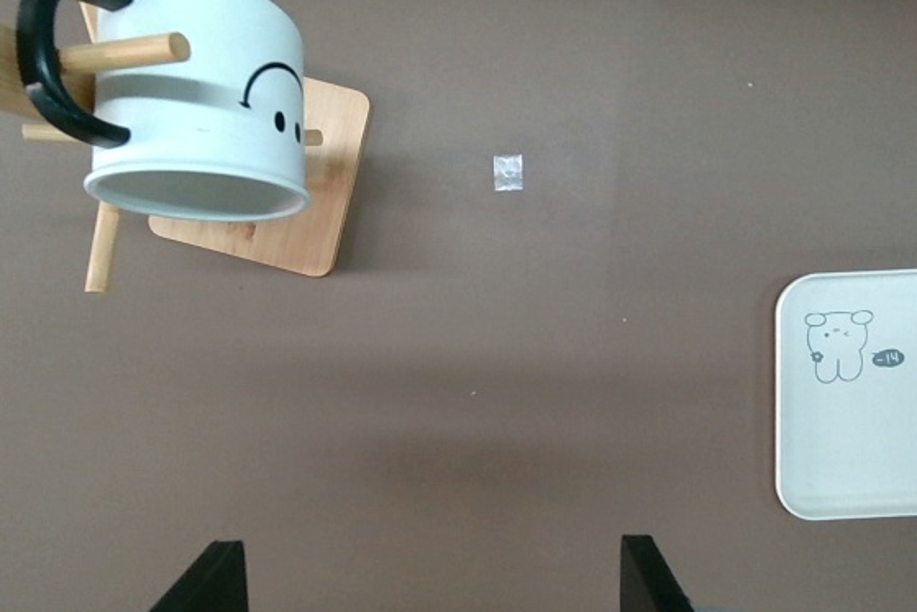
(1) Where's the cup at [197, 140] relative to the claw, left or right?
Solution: left
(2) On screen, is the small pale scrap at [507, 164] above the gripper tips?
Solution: yes
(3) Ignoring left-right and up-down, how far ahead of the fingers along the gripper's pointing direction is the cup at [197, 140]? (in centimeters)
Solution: 9.9
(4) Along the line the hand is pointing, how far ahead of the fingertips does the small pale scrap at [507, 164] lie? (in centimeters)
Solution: 39.2
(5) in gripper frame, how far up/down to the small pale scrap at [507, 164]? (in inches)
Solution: up 6.1
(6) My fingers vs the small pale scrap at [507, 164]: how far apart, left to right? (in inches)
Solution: right 1.4
